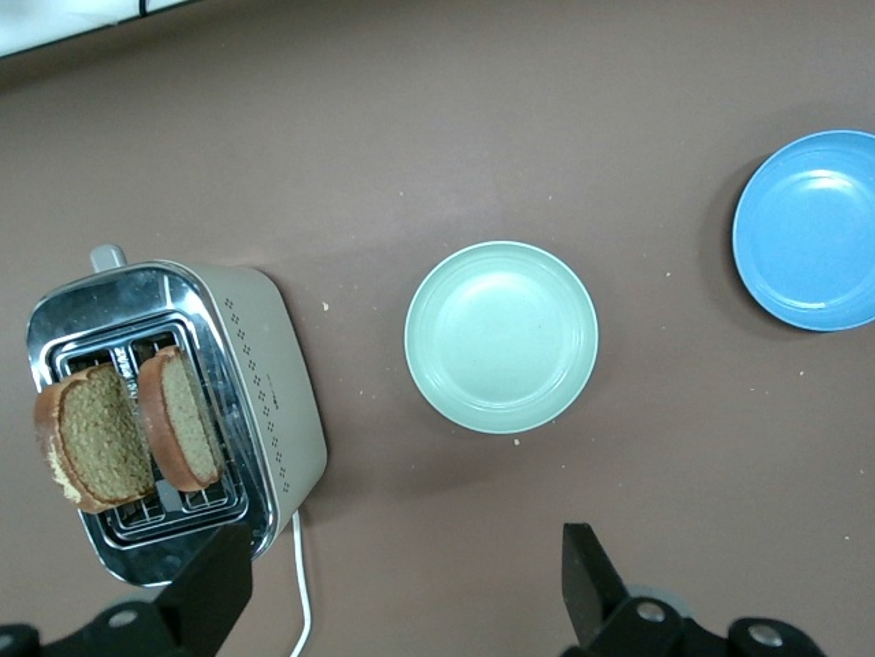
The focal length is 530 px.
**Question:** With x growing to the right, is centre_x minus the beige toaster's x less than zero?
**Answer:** no

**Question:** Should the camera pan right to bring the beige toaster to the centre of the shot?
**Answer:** no

